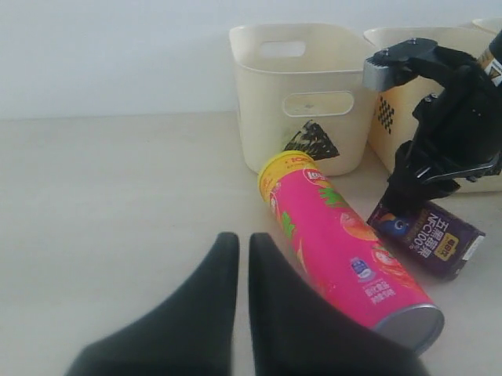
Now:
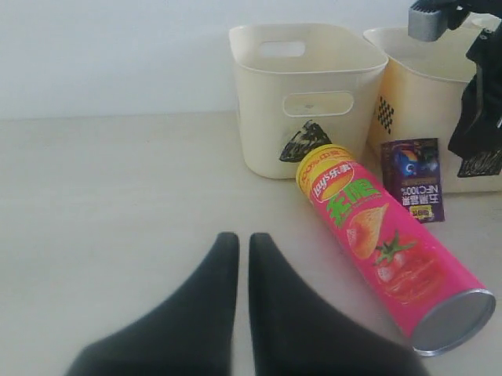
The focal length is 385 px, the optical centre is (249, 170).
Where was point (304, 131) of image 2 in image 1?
[304, 132]
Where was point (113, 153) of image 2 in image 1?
[113, 153]
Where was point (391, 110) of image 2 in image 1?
[392, 110]
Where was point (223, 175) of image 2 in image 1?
[223, 174]
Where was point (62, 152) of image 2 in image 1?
[63, 152]
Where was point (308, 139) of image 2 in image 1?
[309, 139]
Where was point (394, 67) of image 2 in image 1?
hidden
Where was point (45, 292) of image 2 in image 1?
[45, 291]
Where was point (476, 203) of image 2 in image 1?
[476, 203]
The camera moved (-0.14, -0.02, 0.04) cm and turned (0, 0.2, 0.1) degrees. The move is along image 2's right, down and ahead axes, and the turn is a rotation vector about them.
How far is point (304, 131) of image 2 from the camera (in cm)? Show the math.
Match in image 1: (304, 132)
Lens distortion: small
With the camera's turn undone = (304, 132) rotated by (0, -0.2, -0.1) degrees = (303, 132)
Parallax in x = 303 - 304 = -1 px, too small to triangulate
Depth ≈ 44.9 cm
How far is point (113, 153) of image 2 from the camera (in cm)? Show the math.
Match in image 1: (113, 153)
Lens distortion: small
With the camera's turn undone = (113, 153) rotated by (0, -0.2, -0.1) degrees = (111, 153)
Parallax in x = 111 - 113 = -2 px, too small to triangulate
Depth ≈ 55.4 cm
